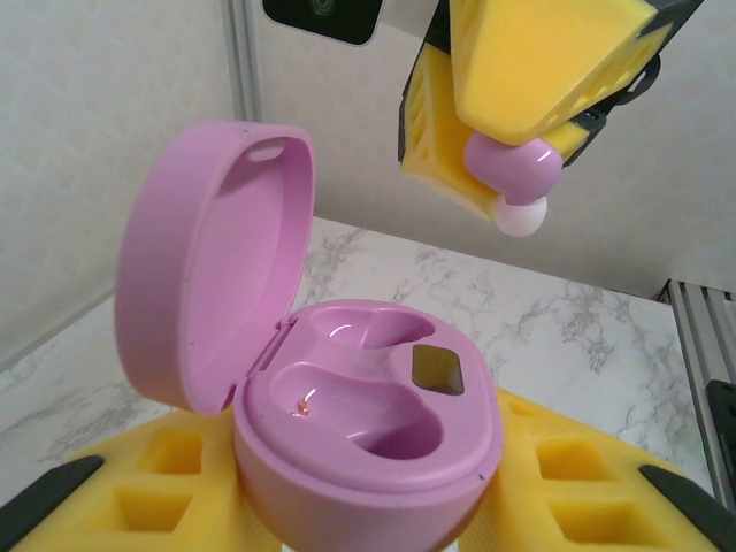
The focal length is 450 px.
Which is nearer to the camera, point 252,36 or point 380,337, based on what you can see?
point 380,337

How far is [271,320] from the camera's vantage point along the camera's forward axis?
3.52 inches

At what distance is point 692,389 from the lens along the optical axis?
50.7 cm

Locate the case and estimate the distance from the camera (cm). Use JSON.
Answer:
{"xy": [368, 426], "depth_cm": 6.6}

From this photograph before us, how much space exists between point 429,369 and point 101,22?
0.62 metres

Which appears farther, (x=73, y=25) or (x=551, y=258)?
(x=551, y=258)

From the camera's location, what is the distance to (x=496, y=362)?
20.60 inches

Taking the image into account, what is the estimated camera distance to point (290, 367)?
70mm

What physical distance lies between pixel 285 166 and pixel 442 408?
53 mm

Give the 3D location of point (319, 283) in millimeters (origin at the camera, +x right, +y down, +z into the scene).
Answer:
(-66, 12, 632)

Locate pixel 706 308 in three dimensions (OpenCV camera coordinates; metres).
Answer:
(0.479, 0.047, 0.623)

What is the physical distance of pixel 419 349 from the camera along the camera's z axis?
0.08 m

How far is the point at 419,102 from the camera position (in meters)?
0.13

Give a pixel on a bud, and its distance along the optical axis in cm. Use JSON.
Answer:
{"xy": [514, 170], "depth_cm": 9.3}

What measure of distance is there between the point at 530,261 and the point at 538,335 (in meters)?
0.22

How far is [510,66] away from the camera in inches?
3.45

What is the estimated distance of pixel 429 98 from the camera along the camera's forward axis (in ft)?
0.39

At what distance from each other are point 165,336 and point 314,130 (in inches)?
30.55
